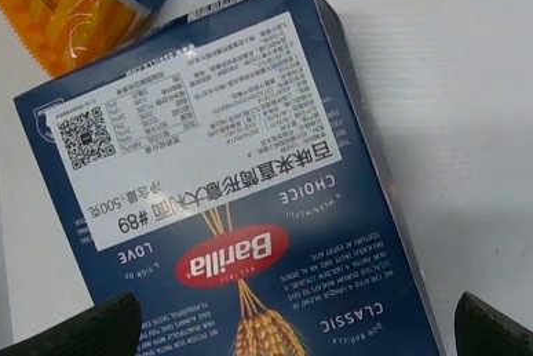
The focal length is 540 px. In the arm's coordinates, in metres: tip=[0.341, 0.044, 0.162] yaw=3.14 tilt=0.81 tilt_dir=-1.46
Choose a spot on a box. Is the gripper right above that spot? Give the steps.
Box: at (210, 169)
Spot straight below the gripper: (324, 266)
Gap right in the picture: about -0.048 m
Gap up in the picture: about 0.040 m
Picture right, in the arm's axes = (cos(yaw), sin(yaw)) = (cos(3.14), sin(3.14)) = (-1.000, 0.002)
Picture up, in the arm's axes = (-sin(yaw), cos(yaw)) = (-0.002, -1.000)
Move = gap right * picture right + gap up * picture up = -0.048 * (-1.000, 0.002) + 0.040 * (-0.002, -1.000) = (0.048, -0.040) m
Target = tip + move = (0.341, 0.044) + (0.048, -0.040) = (0.389, 0.004) m
Length of the move = sqrt(0.048^2 + (-0.040)^2) = 0.062 m
Lined up (within 0.02 m)? 0.062 >= 0.02, so no
